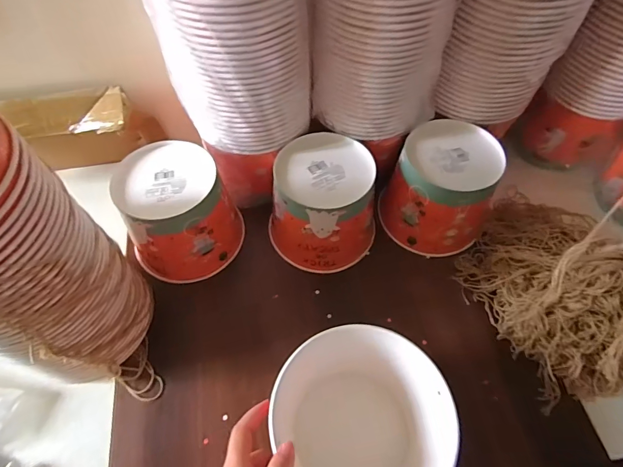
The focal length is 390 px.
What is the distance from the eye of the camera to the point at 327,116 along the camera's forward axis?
0.52 m

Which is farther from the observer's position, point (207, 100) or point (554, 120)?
point (554, 120)

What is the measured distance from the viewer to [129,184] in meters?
0.50

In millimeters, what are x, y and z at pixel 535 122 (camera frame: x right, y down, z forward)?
(360, -178, 623)

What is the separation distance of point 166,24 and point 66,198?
200 millimetres

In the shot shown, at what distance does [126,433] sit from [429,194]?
47.2 cm

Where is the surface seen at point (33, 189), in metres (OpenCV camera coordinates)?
(-0.229, -0.036, 0.319)

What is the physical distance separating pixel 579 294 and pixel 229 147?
479mm

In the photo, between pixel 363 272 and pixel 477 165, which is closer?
pixel 477 165

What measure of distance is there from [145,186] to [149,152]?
5.5 cm

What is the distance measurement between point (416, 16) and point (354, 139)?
0.17m

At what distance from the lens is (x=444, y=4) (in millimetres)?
394

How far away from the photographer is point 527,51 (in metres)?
0.44

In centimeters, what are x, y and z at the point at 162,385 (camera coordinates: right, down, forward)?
(-18.7, 19.1, 48.6)

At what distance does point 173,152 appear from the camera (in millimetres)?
525

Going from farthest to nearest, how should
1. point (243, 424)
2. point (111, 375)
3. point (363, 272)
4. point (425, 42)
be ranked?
point (363, 272) > point (111, 375) > point (425, 42) > point (243, 424)

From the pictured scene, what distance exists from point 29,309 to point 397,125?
1.509ft

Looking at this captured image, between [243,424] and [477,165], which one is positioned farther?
[477,165]

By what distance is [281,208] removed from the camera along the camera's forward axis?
0.51 metres

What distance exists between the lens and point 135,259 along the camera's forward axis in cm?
58.2

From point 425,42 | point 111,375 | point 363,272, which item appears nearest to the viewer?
point 425,42

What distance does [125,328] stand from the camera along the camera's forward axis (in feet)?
1.54

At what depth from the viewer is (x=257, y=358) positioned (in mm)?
508
